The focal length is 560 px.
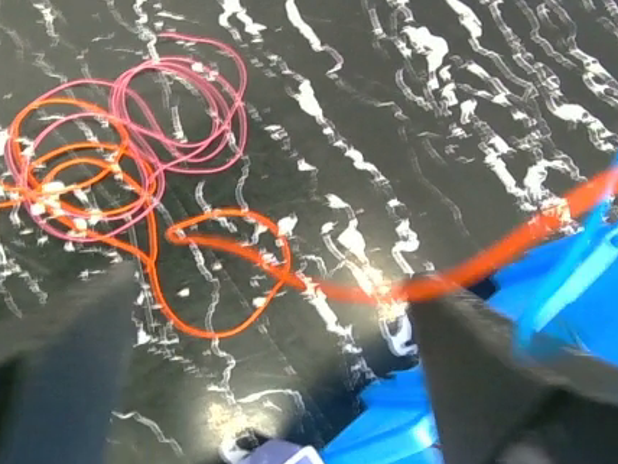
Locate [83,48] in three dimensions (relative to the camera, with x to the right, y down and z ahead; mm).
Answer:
(-155, -126, 374)

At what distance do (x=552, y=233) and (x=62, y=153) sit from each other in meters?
0.368

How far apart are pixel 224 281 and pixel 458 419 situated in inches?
10.50

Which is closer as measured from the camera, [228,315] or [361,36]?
[228,315]

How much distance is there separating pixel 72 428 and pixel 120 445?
25.2 cm

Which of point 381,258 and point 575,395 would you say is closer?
point 575,395

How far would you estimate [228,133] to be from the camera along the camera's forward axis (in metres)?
0.390

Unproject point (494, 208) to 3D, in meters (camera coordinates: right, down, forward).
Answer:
(0.143, -0.018, 0.442)

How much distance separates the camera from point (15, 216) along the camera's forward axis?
33.3 centimetres

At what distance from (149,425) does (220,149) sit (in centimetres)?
18.1

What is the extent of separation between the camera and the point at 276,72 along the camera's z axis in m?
0.415

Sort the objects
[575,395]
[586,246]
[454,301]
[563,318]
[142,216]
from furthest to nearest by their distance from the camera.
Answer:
1. [563,318]
2. [142,216]
3. [586,246]
4. [454,301]
5. [575,395]

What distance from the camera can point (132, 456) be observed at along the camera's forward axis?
32.0cm

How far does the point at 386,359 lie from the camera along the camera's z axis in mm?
383

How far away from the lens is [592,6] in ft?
1.772

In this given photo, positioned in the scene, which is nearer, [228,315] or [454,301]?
[454,301]

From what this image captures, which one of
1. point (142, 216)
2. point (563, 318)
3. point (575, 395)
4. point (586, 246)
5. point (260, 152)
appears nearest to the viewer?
point (575, 395)

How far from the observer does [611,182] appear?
48.6 centimetres

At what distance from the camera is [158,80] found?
1.261 feet

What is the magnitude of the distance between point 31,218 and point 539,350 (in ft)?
1.047

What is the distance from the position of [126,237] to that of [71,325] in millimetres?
265

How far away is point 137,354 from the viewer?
1.099 ft

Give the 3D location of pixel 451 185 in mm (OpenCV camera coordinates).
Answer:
(108, -36, 435)
